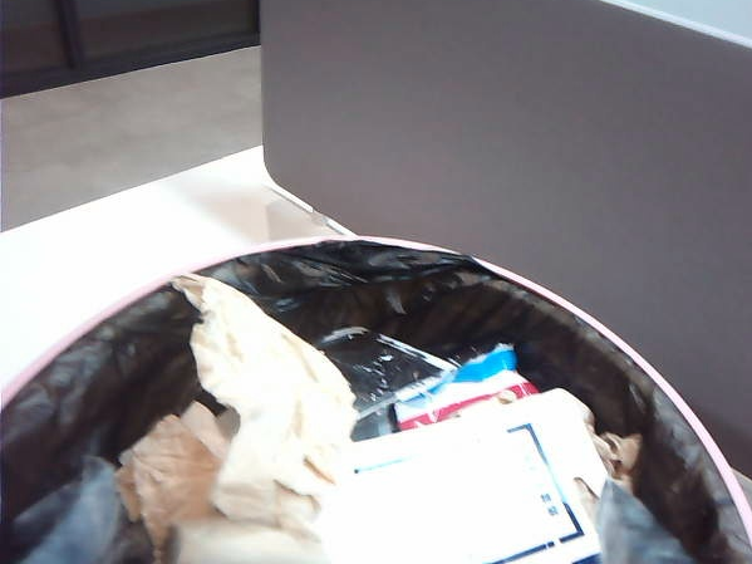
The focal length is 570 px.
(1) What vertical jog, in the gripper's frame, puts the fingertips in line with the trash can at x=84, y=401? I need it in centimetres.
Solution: down: 6.3 cm
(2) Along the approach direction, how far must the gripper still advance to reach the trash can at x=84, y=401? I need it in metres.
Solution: about 0.079 m
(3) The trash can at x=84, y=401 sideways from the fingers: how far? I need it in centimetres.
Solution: left: 10.4 cm
